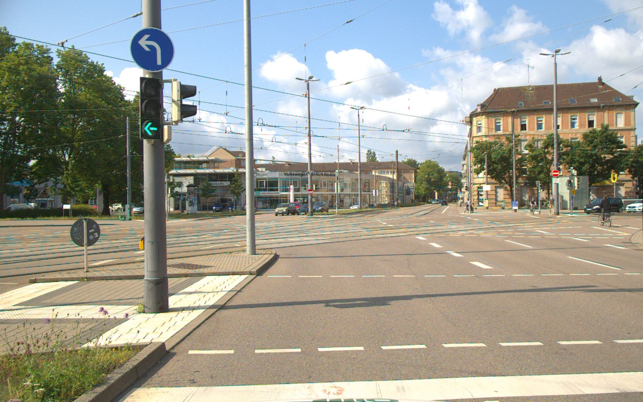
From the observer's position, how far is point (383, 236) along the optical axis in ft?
77.4

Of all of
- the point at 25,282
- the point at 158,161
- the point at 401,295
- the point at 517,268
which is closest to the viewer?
the point at 401,295

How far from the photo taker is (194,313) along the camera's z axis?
296 inches

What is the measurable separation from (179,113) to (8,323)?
3592 mm

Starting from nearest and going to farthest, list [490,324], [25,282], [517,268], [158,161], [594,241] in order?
[490,324] < [25,282] < [517,268] < [594,241] < [158,161]

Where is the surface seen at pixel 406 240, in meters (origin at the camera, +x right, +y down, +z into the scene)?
(3.22, 1.62, 21.70)

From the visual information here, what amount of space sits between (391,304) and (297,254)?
838cm

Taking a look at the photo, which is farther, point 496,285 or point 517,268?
point 517,268

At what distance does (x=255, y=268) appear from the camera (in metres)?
11.9

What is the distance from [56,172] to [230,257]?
55959mm

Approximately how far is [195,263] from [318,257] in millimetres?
3912

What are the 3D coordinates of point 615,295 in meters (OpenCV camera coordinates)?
(5.02, 1.62, 9.39)

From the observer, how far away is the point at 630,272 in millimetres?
12794

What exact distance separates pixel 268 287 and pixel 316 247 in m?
8.68

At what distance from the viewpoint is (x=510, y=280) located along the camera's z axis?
11210 millimetres

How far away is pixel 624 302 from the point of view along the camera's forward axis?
8.77 meters

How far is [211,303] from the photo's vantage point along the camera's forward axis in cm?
833

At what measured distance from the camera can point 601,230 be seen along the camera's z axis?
2764 cm

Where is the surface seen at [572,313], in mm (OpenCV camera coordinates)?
(3563, 1602, 7841)

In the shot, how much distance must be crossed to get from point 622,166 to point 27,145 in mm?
81112

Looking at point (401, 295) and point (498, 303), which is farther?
point (401, 295)

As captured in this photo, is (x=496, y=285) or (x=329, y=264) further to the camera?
(x=329, y=264)

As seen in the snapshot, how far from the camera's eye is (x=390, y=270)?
12857mm
